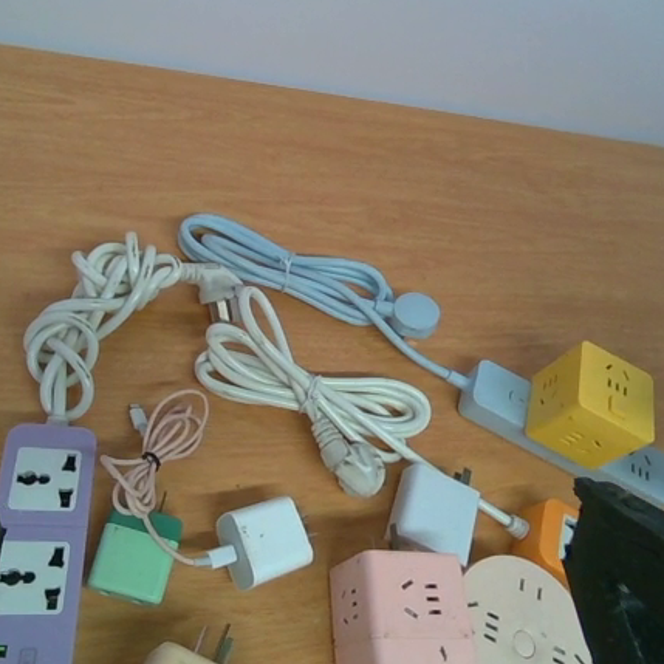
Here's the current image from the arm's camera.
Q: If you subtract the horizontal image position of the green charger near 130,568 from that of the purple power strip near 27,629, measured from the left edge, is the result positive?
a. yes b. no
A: b. no
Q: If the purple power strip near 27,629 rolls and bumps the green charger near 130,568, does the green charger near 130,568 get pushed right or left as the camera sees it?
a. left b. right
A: b. right
